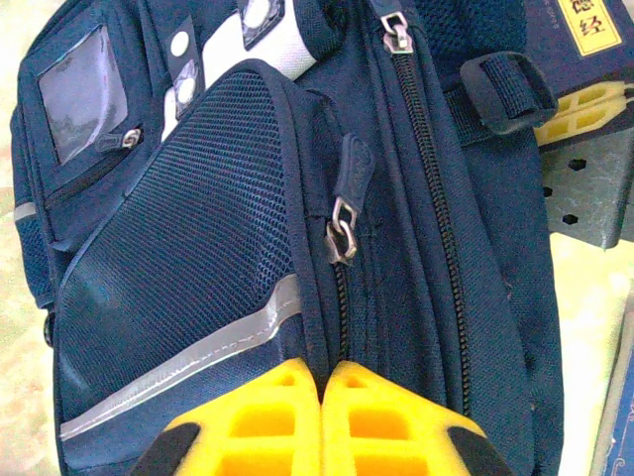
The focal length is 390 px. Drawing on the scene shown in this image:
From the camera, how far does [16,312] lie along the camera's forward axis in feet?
1.09

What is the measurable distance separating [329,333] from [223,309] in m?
0.04

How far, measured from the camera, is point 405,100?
0.417ft

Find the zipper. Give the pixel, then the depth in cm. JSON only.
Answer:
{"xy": [342, 238], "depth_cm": 10.5}

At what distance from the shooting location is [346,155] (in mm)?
111

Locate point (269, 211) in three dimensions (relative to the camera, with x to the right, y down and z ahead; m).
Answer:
(-0.013, -0.007, 0.111)

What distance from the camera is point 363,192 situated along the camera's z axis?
11.0 centimetres

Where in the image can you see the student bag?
[198, 228]

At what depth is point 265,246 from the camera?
111mm

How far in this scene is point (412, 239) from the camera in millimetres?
117

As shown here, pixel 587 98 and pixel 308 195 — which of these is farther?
pixel 587 98

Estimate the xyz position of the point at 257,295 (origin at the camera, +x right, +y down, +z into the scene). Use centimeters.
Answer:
(-1.7, 1.6, 11.1)

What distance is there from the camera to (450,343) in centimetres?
11.4

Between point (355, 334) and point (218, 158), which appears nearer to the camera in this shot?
point (355, 334)

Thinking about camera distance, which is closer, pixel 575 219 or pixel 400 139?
pixel 400 139

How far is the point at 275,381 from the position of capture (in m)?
0.08

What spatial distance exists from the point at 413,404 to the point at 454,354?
0.05 metres

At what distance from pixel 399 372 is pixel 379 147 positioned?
0.07m

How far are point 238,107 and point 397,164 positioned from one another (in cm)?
5.4
